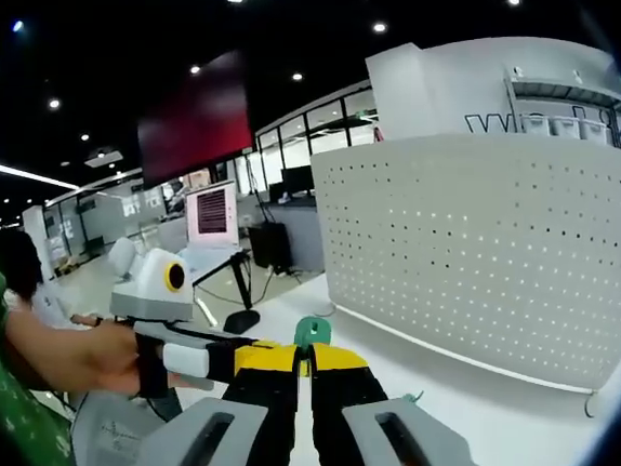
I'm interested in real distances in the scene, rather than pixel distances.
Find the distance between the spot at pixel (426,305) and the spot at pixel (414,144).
268mm
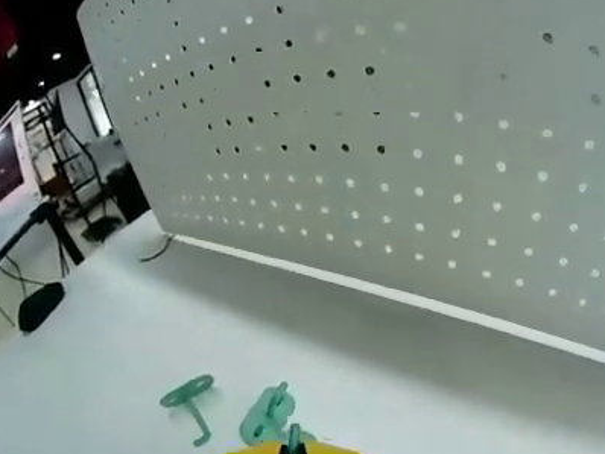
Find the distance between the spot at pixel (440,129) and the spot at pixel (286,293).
196mm
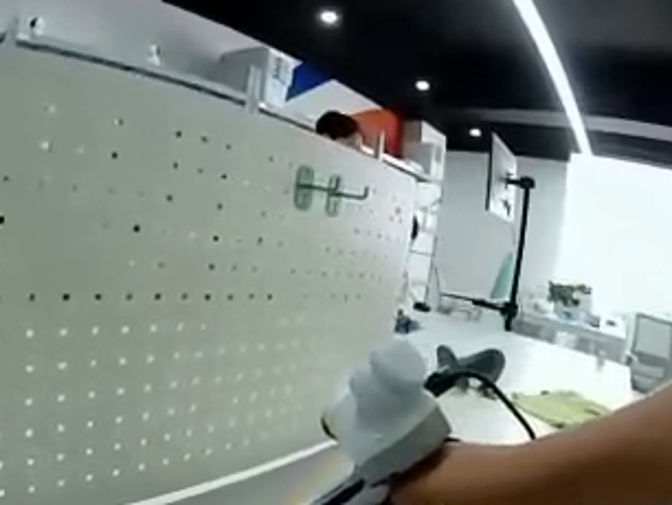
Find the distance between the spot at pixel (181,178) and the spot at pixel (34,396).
200mm
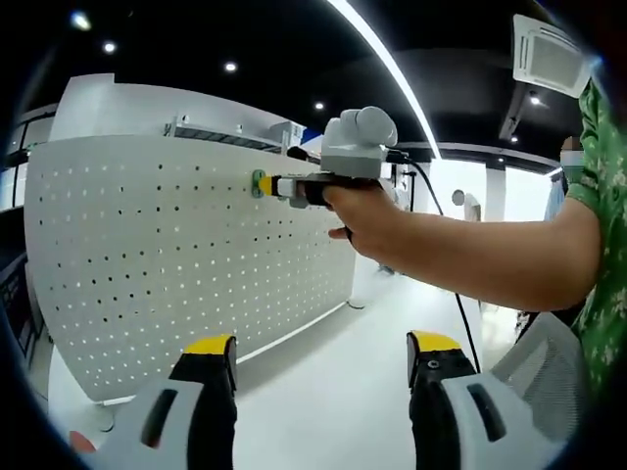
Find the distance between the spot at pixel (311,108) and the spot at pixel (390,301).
3723mm
